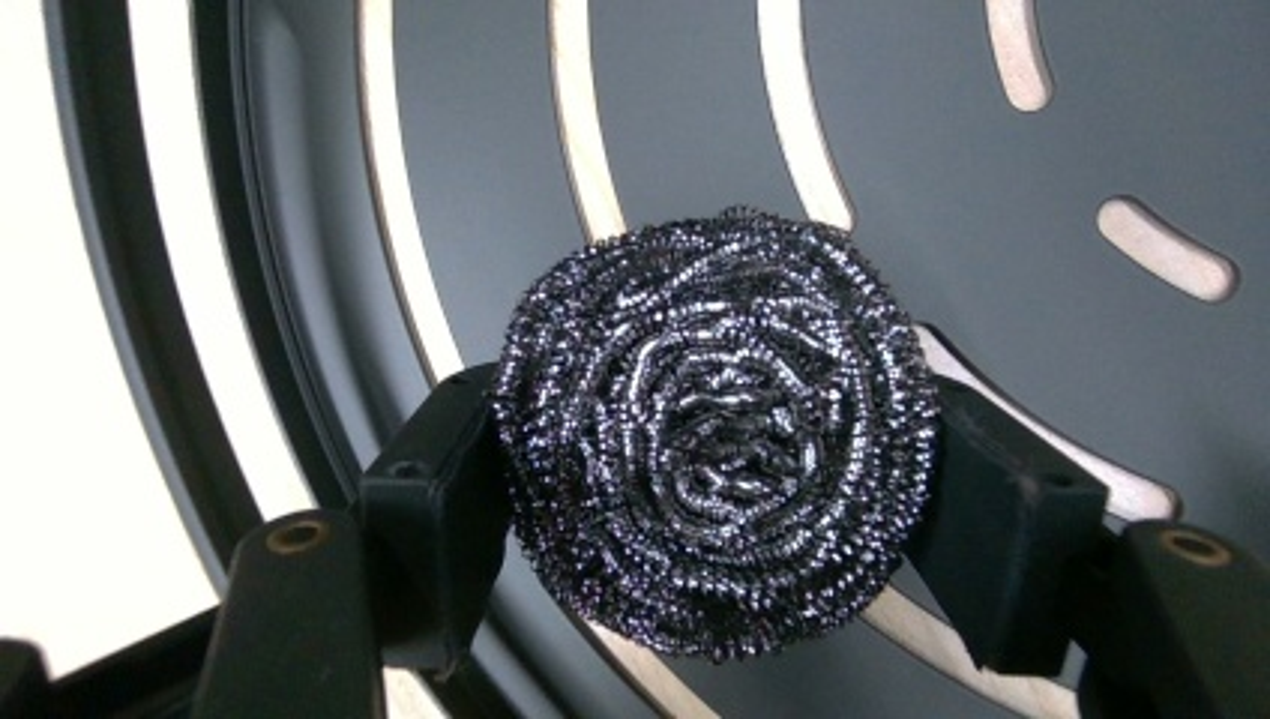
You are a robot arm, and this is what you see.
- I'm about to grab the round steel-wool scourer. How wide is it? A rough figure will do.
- Roughly 2 inches
